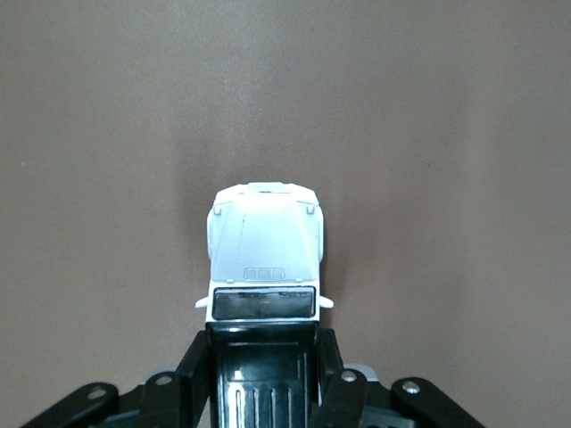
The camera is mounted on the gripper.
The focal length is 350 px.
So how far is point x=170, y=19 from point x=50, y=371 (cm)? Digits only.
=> 19
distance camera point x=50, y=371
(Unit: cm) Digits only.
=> 18
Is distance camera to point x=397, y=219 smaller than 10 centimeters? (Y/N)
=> N.
